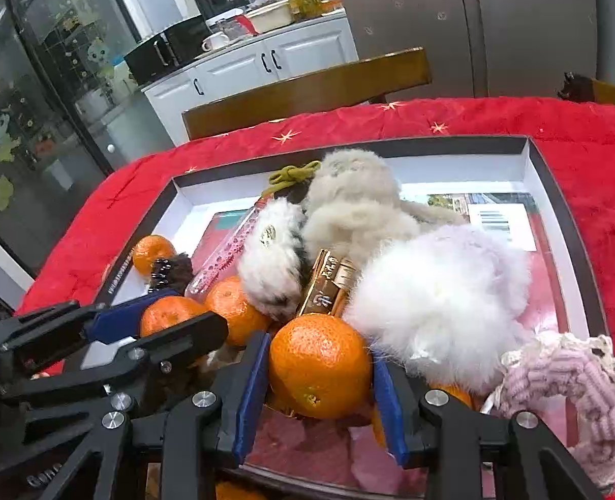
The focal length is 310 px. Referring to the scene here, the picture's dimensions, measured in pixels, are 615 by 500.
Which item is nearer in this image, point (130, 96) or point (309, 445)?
point (309, 445)

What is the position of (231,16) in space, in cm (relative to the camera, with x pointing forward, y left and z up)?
(141.8, 45.9, 136.8)

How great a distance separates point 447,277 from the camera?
0.09 meters

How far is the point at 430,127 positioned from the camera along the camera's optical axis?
0.892 feet

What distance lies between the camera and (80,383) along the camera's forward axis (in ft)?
0.27

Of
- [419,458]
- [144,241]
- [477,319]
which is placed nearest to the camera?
[419,458]

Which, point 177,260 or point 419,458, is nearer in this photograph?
point 419,458

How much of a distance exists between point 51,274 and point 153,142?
1859mm

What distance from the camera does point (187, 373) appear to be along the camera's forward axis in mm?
136

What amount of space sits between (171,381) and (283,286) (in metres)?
0.07

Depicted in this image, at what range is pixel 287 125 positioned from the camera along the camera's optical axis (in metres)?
0.37

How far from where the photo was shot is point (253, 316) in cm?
15.8

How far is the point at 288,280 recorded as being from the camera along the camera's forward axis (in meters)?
0.14

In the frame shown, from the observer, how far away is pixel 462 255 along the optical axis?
0.09m

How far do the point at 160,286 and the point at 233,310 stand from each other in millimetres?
68

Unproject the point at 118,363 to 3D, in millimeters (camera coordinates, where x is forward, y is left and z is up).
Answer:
(95, 70, -41)

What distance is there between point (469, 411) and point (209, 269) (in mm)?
166

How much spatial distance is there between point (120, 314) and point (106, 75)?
2064 millimetres

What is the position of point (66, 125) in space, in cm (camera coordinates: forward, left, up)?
(123.3, 131.7, 68.5)

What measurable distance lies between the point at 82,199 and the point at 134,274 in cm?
165.9

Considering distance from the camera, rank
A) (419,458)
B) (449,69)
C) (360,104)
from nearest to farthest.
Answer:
(419,458), (360,104), (449,69)

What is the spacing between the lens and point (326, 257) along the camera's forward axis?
0.13 metres

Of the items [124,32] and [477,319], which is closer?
[477,319]
